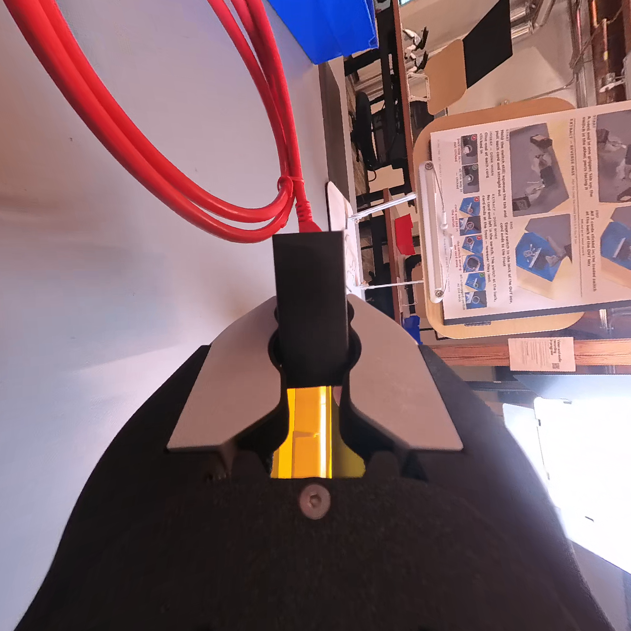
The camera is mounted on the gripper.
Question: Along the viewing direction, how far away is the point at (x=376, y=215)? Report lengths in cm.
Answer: 415.2 centimetres

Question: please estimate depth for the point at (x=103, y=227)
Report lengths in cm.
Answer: 13.1 centimetres

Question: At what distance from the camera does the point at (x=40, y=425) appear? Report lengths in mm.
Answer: 104 millimetres

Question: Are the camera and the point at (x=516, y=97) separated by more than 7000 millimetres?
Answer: no

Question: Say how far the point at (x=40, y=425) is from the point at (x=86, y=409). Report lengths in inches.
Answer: 0.6 inches

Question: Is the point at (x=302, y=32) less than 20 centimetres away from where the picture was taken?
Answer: no

